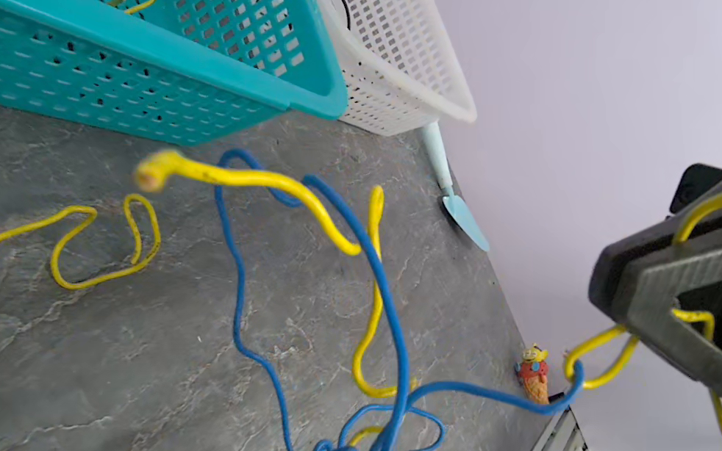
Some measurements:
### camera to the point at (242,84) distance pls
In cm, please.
Approximately 25 cm.

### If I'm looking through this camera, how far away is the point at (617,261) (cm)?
Approximately 12 cm.

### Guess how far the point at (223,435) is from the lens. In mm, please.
Approximately 275 mm.

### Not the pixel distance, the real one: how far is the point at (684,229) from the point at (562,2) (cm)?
Approximately 69 cm.

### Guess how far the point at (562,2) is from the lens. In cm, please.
Approximately 71 cm.

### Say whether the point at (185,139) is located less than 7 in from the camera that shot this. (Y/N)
N.

